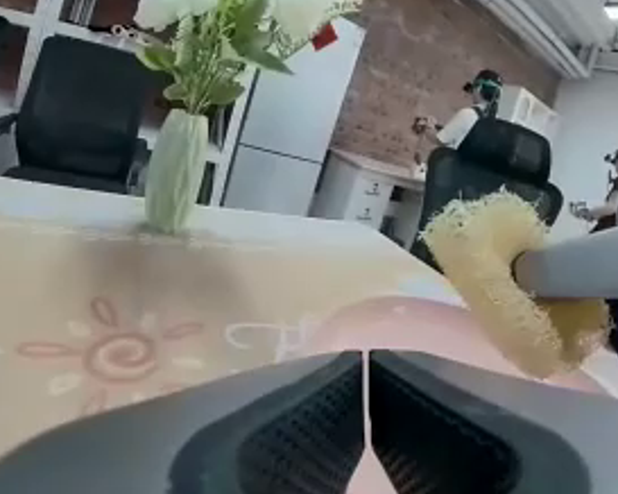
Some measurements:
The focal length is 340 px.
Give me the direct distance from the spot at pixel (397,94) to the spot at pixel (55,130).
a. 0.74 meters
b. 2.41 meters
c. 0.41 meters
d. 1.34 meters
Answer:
b
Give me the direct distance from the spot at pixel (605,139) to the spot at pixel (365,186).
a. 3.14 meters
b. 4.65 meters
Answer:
a
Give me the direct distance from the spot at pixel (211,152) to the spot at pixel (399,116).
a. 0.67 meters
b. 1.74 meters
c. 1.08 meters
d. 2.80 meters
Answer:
b
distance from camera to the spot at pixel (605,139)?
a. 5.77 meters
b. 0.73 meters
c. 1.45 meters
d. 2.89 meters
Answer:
d
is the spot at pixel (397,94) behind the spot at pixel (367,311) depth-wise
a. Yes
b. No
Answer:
a
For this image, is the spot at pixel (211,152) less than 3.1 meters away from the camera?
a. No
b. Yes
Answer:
b
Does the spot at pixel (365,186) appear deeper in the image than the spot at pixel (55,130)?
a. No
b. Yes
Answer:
b
